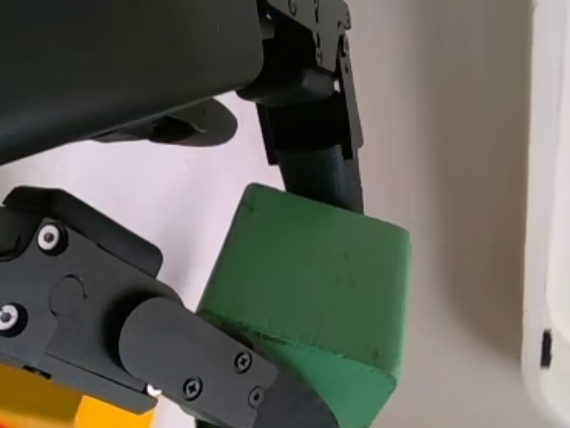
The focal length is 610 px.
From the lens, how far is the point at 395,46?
61.8 cm

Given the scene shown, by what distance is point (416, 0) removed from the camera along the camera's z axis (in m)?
0.577

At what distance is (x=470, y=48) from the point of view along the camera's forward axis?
606 mm

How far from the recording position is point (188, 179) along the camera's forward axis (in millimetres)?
418

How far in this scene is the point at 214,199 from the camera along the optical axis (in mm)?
460

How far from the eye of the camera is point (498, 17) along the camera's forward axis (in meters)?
0.576

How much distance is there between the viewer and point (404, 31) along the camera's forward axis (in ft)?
1.980

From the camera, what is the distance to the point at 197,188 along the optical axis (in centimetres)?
43.3
